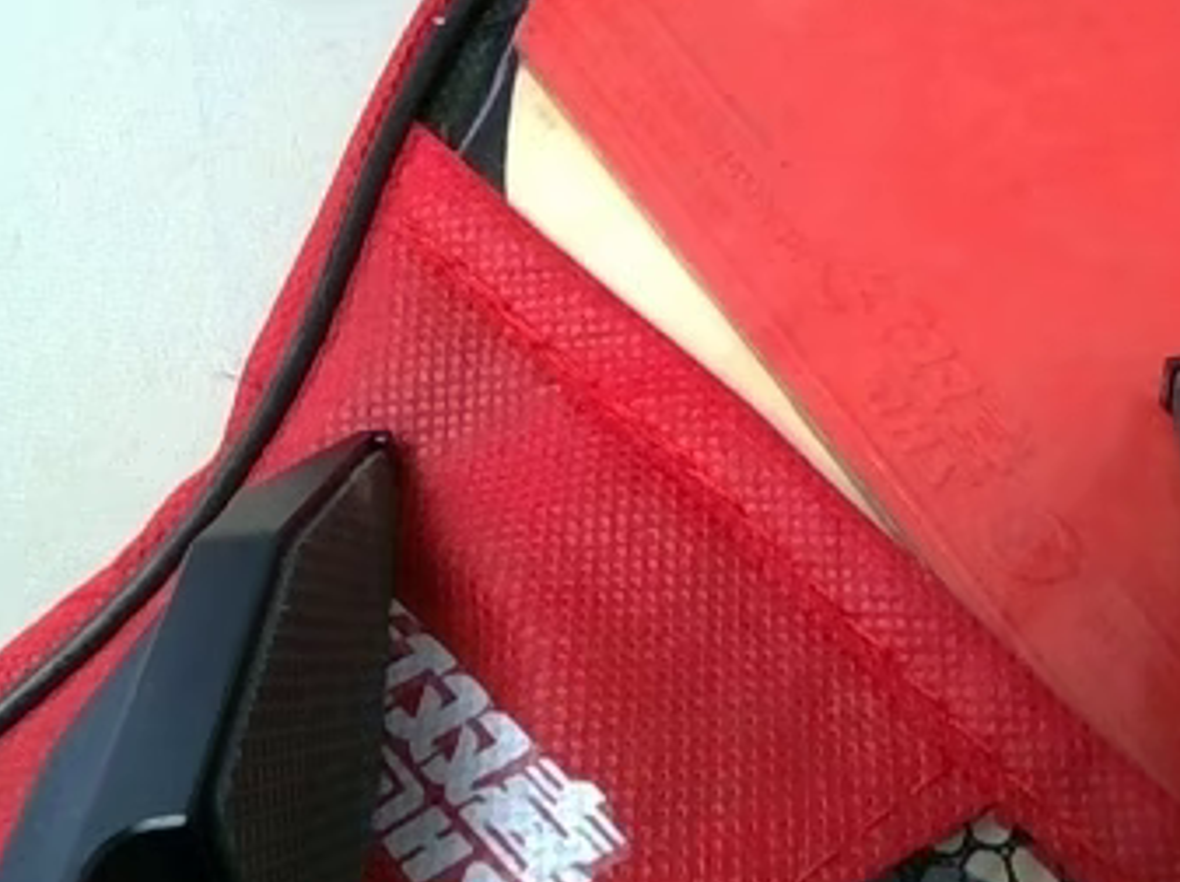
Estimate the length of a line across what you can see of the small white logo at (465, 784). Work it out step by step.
Physical size ≈ 1.4 cm
Endpoints: (394, 863), (519, 725)
Size in pixels = √((519 - 394)² + (863 - 725)²) = 186 px
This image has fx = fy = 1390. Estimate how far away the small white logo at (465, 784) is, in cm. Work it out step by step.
Distance from the camera = focal length × physical size / size in pixels = 1390 × 1.4 / 186 = 10.5 cm
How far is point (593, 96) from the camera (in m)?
0.13
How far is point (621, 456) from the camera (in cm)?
12.1
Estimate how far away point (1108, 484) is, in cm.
11.8
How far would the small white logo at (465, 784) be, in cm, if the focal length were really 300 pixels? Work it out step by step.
Distance from the camera = focal length × physical size / size in pixels = 300 × 1.4 / 186 = 2.3 cm
